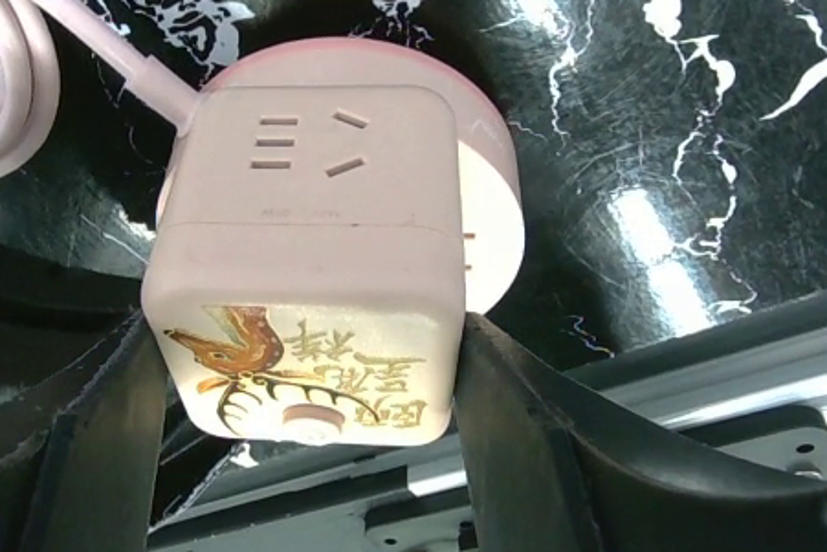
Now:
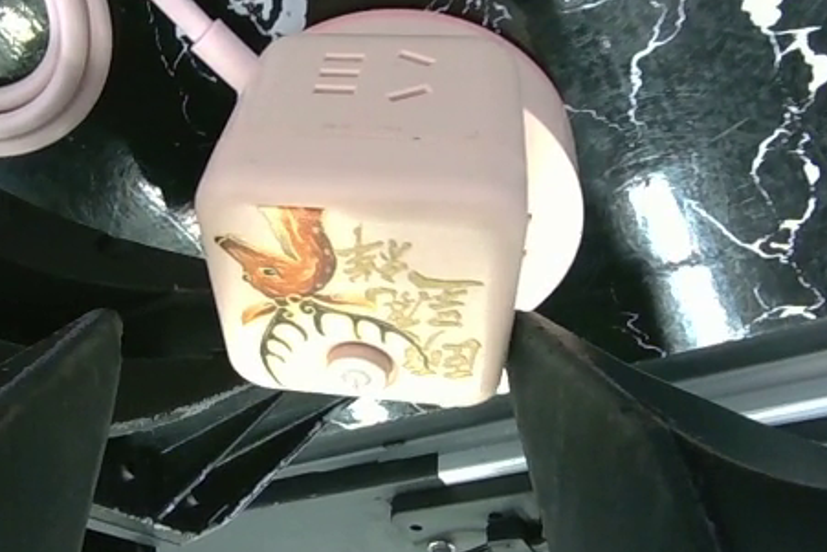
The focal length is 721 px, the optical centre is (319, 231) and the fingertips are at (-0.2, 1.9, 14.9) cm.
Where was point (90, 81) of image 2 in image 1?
[38, 119]
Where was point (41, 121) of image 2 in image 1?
out of view
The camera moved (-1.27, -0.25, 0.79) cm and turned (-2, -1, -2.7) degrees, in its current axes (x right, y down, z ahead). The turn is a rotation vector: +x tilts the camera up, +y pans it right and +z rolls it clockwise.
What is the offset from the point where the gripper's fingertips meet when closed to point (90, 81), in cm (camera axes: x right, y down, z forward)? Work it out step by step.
Same point in image 1: (38, 119)
Lens distortion: small
Corrected for the turn = (38, 119) rotated by (2, 1, 2.7) degrees = (57, 81)
Shift in x = 57 - 90 = -33 px
Pixels from centre = 57 - 319 = -262 px
Depth = (focal length × move right - pixels from centre × move ahead) / shift = (721 × (-1.27) - (-262) × 0.79) / (-33) = (-915.67 - (-206.98)) / (-33) = -708.69 / (-33) = 21.5 cm
Right of the camera = (x - centre x) × depth / focal length = (90 - 319) × 21.5 / 721 = -6.8 cm
Down from the camera = (y - centre y) × depth / focal length = (81 - 231) × 21.5 / 721 = -4.5 cm
Offset = (right, down, depth) - fingertips = (-6.8, -4.5, 21.5) - (-0.2, 1.9, 14.9) = (-6.6, -6.4, 6.6) cm
Between the fingers? no
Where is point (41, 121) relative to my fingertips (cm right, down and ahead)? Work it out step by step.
Same point in image 1: out of view, so can't triangulate
Depth ≈ 21.2 cm
Right of the camera = (x - centre x) × depth / focal length = (41 - 319) × 21.2 / 721 = -8.2 cm
Down from the camera = (y - centre y) × depth / focal length = (121 - 231) × 21.2 / 721 = -3.2 cm
Offset = (right, down, depth) - fingertips = (-8.2, -3.2, 21.2) - (-0.2, 1.9, 14.9) = (-8.0, -5.1, 6.3) cm
Between the fingers? no
